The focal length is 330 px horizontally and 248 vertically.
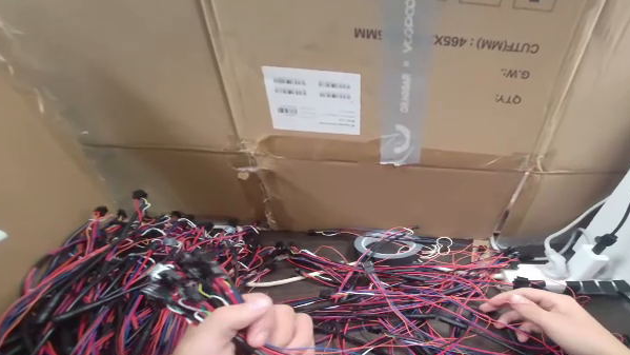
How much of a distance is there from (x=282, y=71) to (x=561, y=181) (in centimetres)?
38.1

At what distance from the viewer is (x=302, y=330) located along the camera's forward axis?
0.719 ft

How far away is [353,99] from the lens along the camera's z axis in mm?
404

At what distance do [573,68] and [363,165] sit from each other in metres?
0.27

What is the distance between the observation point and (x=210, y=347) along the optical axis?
18.5cm

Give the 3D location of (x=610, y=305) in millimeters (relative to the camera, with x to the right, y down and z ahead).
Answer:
(384, 214, 317)

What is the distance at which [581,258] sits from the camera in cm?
34.2

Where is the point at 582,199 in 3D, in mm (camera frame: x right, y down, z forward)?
(391, 30, 414)

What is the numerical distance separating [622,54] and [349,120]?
11.86 inches

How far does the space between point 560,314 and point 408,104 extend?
0.33 meters

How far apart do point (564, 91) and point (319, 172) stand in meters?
0.31

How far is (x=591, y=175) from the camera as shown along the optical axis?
39.1 cm

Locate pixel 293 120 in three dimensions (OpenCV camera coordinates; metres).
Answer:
(-0.017, -0.081, 0.435)

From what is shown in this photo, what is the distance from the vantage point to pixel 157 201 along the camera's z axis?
22.88 inches

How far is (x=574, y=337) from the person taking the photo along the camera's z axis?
0.21 meters

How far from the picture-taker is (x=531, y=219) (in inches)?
17.20

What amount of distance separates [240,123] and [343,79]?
0.456 feet

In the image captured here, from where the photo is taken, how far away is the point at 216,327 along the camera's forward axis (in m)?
0.19
